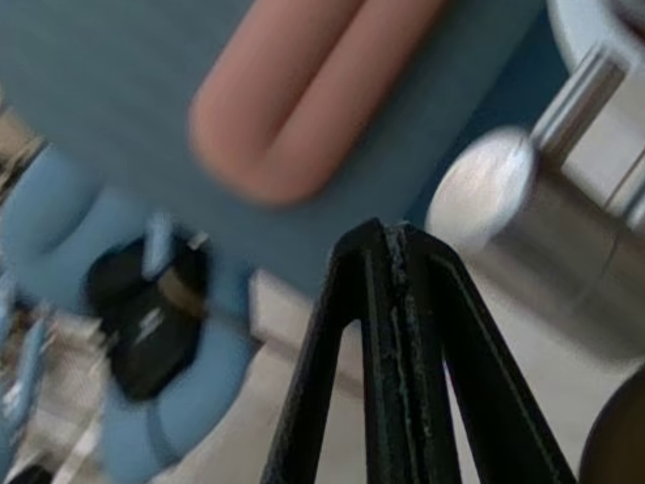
Depth-wise, the surface at (x=128, y=403) or the surface at (x=88, y=3): which comes first? Reply in plain English. The closer one is the surface at (x=88, y=3).
I want to know how far the surface at (x=478, y=45) is from the camera. [centimeters] Reply in plain English. Somewhere near 126.0 cm.
Which is more close to camera, the surface at (x=101, y=209) or the surface at (x=132, y=161)? Reply in plain English. The surface at (x=132, y=161), by the look of it.
What's the camera depth reading for the surface at (x=335, y=122), in centimeters? Reply in plain English. Its depth is about 118.1 cm.
How far does the camera sit from the surface at (x=577, y=416), in centimeters? Reply in plain English. It's roughly 44.5 cm from the lens.
